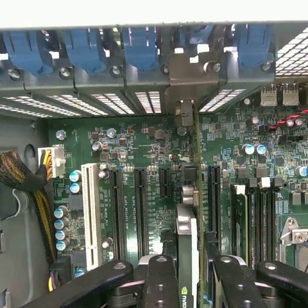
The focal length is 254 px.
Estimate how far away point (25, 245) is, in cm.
18.1
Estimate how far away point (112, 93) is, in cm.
11.8
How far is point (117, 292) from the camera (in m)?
0.09
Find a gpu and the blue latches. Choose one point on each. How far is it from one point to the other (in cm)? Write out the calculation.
Gpu: at (187, 237), depth: about 14.3 cm
Blue latches: at (139, 48), depth: about 8.9 cm
Gap across the image: about 8.6 cm
Depth gap = 14.3 - 8.9 = 5.4 cm
Total distance = sqrt(gap across the image^2 + depth gap^2) = sqrt(8.6^2 + 5.4^2) = 10.2 cm
